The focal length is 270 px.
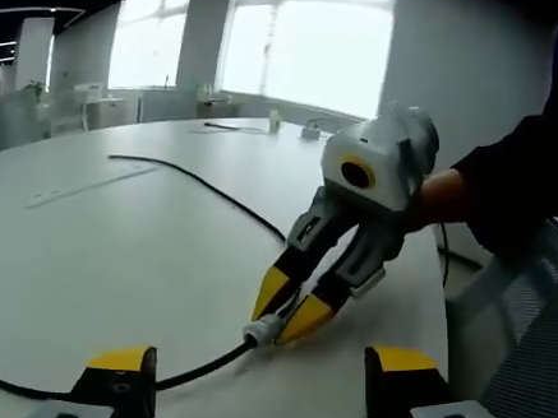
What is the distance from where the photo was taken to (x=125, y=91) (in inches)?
134.62

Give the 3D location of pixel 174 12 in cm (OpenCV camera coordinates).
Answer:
(-133.2, -270.7, 272.8)

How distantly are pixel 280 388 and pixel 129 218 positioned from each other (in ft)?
0.96

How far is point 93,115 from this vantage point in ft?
9.02

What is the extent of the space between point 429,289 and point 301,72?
8.250 ft

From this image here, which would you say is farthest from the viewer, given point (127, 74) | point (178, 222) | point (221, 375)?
point (127, 74)

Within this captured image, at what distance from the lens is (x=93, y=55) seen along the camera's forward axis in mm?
3577

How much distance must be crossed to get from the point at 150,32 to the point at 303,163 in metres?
3.81

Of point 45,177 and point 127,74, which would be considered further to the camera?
point 127,74

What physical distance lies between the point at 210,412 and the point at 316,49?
271.3 cm

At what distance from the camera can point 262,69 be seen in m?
2.54

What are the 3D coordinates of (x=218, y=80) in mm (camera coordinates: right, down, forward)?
(-649, -1459, 2755)

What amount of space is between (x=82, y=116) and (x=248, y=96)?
2142 millimetres

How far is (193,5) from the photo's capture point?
2.53m

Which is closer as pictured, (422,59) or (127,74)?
(422,59)

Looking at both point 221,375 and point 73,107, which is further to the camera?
point 73,107

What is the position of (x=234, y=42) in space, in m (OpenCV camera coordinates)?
(-0.460, -1.871, 2.576)

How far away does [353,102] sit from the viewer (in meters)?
2.26

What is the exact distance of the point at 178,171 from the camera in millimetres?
545

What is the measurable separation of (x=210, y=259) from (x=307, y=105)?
242.0cm

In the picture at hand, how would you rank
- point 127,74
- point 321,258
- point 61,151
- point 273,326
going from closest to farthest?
point 273,326 < point 321,258 < point 61,151 < point 127,74

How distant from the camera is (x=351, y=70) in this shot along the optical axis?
7.101 ft

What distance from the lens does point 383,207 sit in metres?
0.19
